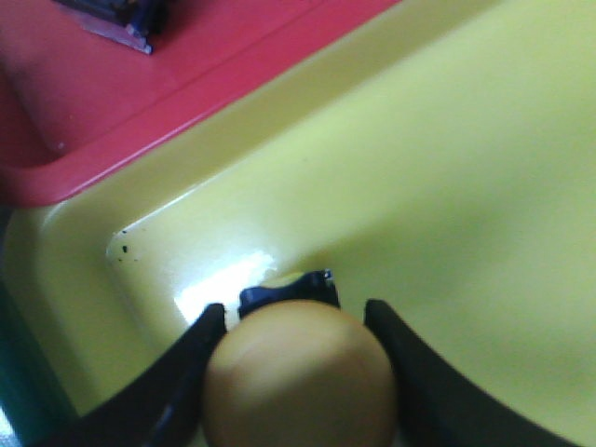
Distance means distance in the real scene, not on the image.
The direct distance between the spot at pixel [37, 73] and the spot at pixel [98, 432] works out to 18.3 cm.
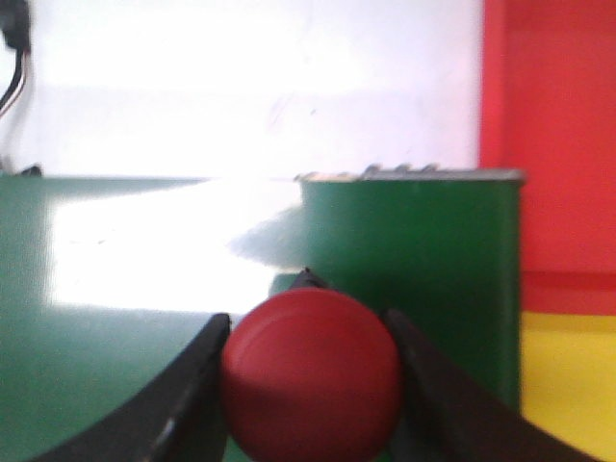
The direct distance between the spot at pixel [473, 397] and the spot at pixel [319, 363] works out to 2.6 cm.
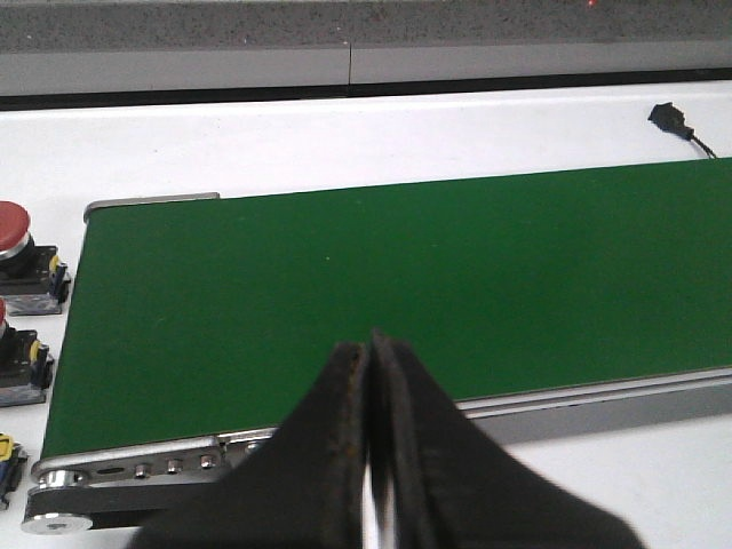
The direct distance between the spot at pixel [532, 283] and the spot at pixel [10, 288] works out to 31.2 cm.
